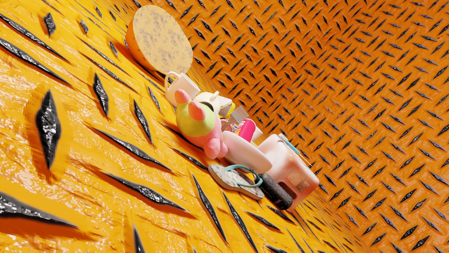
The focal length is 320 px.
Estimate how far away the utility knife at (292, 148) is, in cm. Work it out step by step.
Edges: (279, 133), (311, 166)
True size parallel to the image plane ~ 16.4 cm
Apparent size = sqrt((311 - 279)**2 + (166 - 133)**2) = 46 px
Depth = focal length * true size / apparent size = 320 * 16.4 / 46 = 114.1 cm
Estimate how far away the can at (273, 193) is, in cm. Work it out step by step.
Edges: (258, 174), (291, 205)
True size parallel to the image plane ~ 14.1 cm
Apparent size = sqrt((291 - 258)**2 + (205 - 174)**2) = 45 px
Depth = focal length * true size / apparent size = 320 * 14.1 / 45 = 100.3 cm
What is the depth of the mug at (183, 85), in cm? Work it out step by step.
Edges: (168, 72), (193, 98)
True size parallel to the image plane ~ 11.2 cm
Apparent size = sqrt((193 - 168)**2 + (98 - 72)**2) = 36 px
Depth = focal length * true size / apparent size = 320 * 11.2 / 36 = 99.6 cm
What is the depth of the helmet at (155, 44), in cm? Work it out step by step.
Edges: (158, 6), (158, 71)
True size parallel to the image plane ~ 22.3 cm
Apparent size = 71 - 6 = 65 px
Depth = focal length * true size / apparent size = 320 * 22.3 / 65 = 109.8 cm
